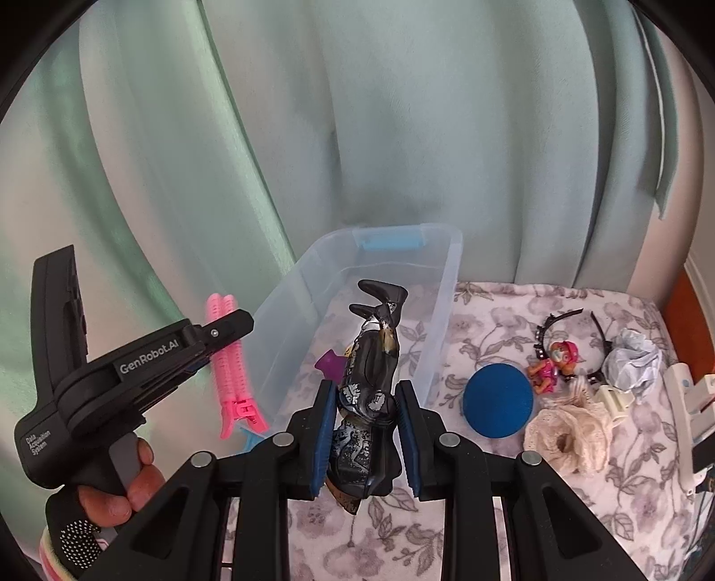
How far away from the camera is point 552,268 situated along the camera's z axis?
35.8 centimetres

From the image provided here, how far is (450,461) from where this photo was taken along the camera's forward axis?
0.222 ft

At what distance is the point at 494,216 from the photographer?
353 millimetres

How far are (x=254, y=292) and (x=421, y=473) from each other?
1.381ft

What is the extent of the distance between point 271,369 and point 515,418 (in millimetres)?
282

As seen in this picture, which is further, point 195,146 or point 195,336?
point 195,146

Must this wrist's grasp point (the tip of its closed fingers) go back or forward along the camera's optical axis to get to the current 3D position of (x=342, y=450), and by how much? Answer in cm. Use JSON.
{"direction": "back", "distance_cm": 3.5}

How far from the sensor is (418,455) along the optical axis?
0.232ft

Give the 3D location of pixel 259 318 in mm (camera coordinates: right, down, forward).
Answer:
(-118, 4, 302)

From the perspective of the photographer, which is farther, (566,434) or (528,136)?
(528,136)

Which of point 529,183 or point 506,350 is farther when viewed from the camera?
point 506,350

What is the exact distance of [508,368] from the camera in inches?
10.38

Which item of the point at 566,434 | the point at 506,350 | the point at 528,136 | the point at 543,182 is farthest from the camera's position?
the point at 506,350

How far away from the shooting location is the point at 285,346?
33.4 cm

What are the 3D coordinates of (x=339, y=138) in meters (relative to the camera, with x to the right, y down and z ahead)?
(-0.031, -0.240, 0.318)

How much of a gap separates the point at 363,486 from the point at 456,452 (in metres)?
0.040

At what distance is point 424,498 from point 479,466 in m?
0.018

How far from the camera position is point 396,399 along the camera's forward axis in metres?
0.107

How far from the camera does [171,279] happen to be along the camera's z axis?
262 millimetres

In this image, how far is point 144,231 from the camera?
8.55 inches

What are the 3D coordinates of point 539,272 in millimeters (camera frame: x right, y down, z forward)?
(287, -69, 376)

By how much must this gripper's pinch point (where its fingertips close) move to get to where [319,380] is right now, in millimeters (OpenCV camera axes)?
(-67, 64, 288)

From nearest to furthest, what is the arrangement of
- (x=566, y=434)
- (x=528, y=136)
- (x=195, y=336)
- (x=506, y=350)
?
(x=195, y=336)
(x=566, y=434)
(x=528, y=136)
(x=506, y=350)

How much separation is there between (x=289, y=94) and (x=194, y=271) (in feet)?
0.877

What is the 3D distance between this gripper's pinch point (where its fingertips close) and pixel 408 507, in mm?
217

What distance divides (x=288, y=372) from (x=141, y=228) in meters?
0.286

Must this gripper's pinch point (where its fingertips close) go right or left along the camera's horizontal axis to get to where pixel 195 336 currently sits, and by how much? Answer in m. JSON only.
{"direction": "left", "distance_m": 0.082}
